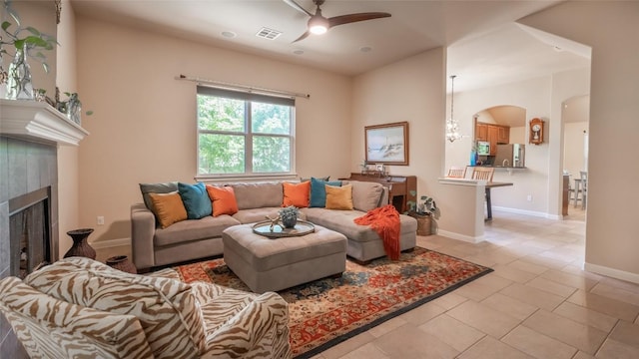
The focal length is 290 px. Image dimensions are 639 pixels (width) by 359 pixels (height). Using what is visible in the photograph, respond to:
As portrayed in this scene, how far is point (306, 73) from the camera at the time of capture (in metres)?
5.34

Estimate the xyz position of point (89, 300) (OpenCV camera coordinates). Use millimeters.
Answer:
(-599, 316, 753)

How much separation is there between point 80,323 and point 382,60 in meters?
5.18

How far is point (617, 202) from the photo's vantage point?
281 cm

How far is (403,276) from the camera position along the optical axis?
2832 mm

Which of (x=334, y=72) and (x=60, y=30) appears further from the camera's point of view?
(x=334, y=72)

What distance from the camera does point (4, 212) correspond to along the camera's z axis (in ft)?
4.37

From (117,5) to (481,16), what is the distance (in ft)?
13.6

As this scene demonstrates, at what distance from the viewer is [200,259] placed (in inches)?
130

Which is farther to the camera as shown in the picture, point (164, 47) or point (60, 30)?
point (164, 47)

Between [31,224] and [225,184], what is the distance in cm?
227

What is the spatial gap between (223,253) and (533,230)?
484 cm

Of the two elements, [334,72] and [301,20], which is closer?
[301,20]

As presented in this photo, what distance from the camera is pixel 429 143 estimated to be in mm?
4539

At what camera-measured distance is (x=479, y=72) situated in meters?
5.61

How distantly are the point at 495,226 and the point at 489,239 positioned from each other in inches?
41.5

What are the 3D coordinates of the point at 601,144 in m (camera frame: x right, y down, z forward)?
(2.80, -0.35, 2.88)

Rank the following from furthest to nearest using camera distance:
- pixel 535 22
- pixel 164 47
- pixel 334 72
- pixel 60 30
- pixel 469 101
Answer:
pixel 469 101, pixel 334 72, pixel 164 47, pixel 535 22, pixel 60 30

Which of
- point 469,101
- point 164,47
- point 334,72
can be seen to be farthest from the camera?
point 469,101

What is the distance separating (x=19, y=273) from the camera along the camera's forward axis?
1.70m

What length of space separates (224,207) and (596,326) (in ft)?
11.8

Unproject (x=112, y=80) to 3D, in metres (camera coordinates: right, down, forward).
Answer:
(-2.67, -1.28, 3.73)

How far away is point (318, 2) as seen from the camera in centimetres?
305
